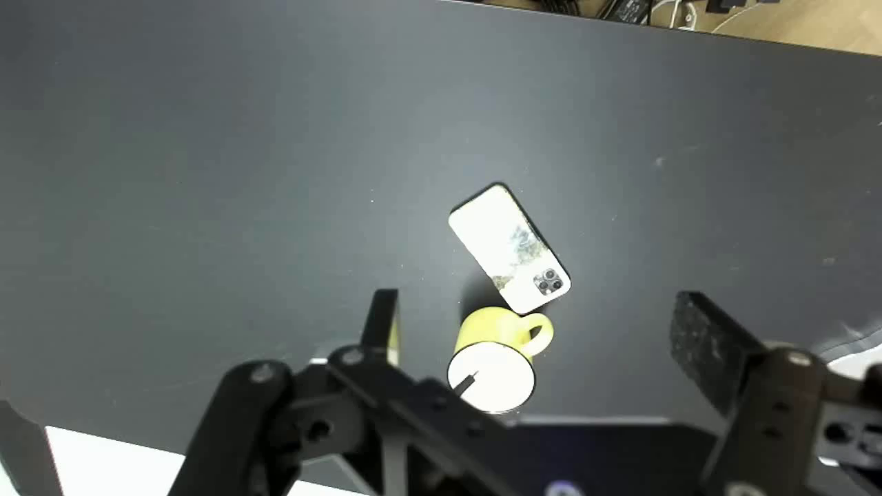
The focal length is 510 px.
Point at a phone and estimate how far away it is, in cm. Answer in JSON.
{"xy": [491, 226], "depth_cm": 55.7}
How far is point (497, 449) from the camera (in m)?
0.08
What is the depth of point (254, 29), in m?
0.51
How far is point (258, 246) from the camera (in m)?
0.62
